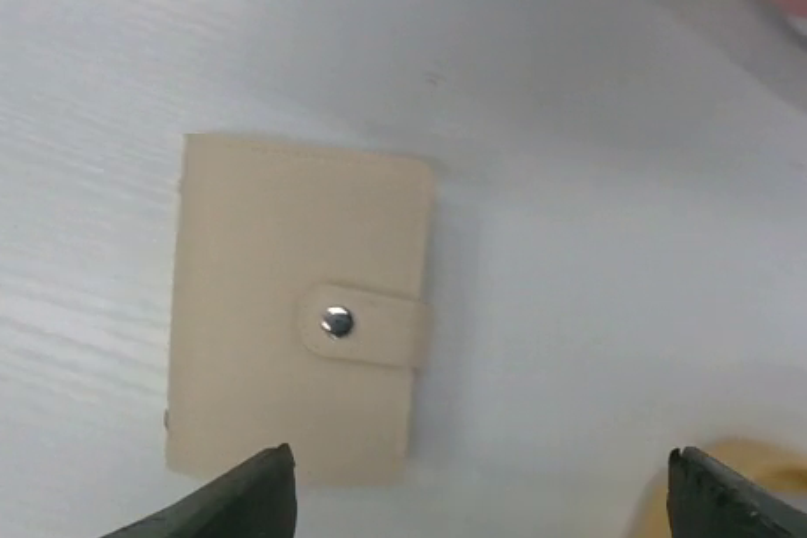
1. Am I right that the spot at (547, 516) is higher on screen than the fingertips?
No.
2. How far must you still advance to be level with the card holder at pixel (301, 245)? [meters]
0.094 m forward.
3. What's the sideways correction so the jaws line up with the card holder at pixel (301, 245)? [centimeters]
Should be 5.4 cm left.
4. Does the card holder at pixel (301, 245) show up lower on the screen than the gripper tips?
No.
